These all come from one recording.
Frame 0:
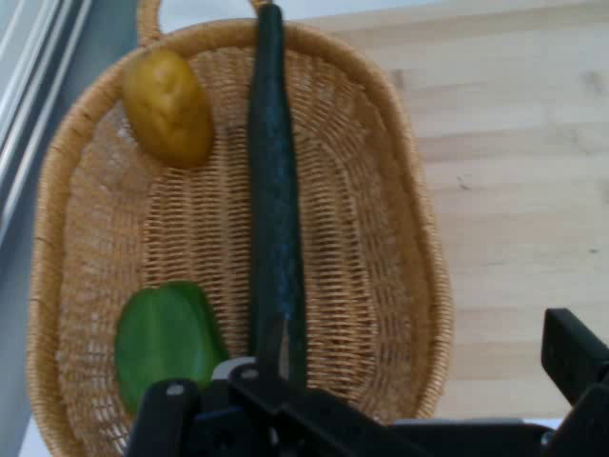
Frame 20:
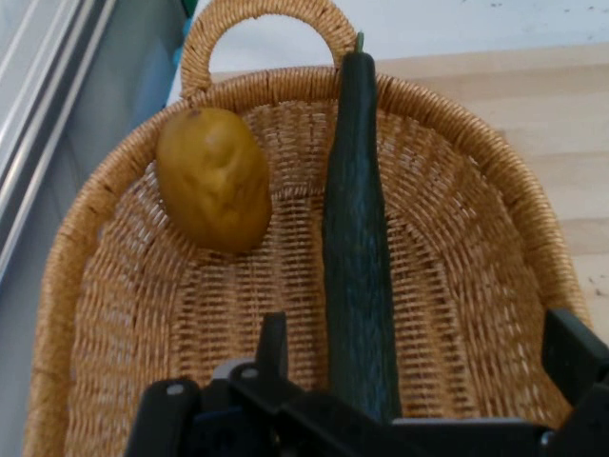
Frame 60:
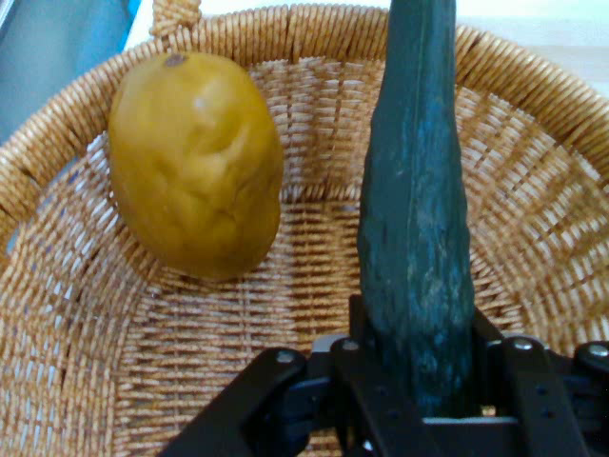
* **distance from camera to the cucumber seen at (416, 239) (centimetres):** 15
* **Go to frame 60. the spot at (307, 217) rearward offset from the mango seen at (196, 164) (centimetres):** 8
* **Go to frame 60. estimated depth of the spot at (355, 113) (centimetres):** 26
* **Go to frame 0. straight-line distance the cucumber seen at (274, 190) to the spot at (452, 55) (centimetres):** 21
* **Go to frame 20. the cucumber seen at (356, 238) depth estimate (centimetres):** 29
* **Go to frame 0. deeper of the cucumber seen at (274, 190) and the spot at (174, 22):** spot at (174, 22)
